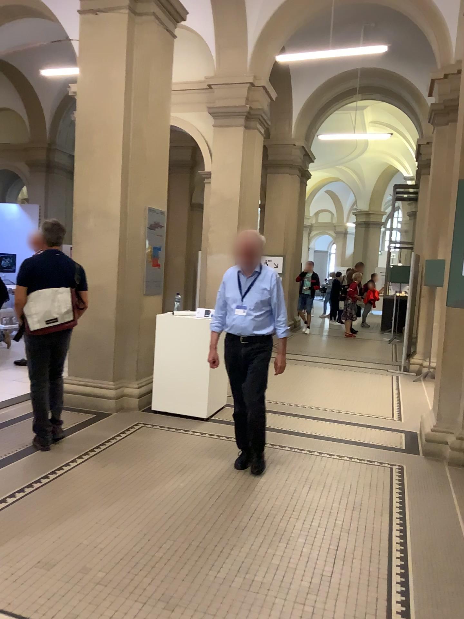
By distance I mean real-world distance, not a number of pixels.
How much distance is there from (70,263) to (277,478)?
7.43ft

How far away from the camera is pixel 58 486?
11.2 feet

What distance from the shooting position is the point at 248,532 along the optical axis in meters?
2.93

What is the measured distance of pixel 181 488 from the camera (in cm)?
344

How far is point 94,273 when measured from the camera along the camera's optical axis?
4.93m

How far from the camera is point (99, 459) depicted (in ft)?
12.8

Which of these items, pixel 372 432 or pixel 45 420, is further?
pixel 372 432

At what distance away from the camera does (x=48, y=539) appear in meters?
2.74

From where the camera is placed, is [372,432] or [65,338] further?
[372,432]

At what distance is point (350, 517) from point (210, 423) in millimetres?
1976

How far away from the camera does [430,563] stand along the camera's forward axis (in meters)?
2.74

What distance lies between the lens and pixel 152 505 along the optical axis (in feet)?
10.4

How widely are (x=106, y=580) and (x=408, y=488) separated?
2.24 metres

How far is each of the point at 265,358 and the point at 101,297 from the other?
1979 mm

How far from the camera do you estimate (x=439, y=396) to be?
4594 mm

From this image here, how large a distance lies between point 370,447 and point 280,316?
60.9 inches

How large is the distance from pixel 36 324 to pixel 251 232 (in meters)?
1.75

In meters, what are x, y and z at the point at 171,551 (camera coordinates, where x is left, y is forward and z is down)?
(0.32, 2.68, 1.27)

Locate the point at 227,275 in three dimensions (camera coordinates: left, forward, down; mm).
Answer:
(45, 3934, -245)

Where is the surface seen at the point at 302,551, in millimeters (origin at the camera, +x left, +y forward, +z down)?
(-370, 2760, 1305)
